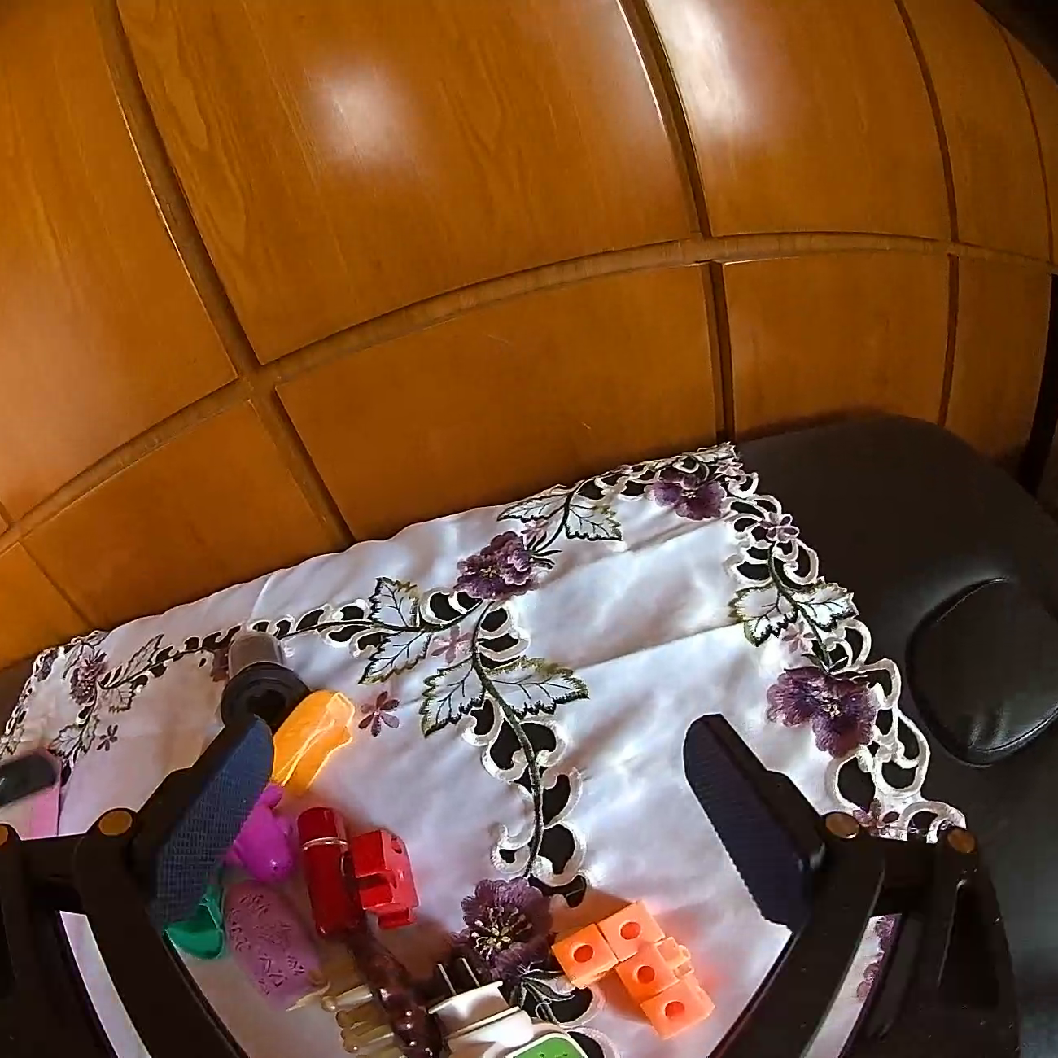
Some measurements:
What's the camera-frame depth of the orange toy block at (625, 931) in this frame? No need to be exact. Roughly 15cm.
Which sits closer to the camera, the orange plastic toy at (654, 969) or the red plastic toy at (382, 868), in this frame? The orange plastic toy, by the look of it.
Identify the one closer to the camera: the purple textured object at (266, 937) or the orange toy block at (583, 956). Closer: the orange toy block
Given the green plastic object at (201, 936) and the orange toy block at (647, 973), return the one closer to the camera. The orange toy block is closest.
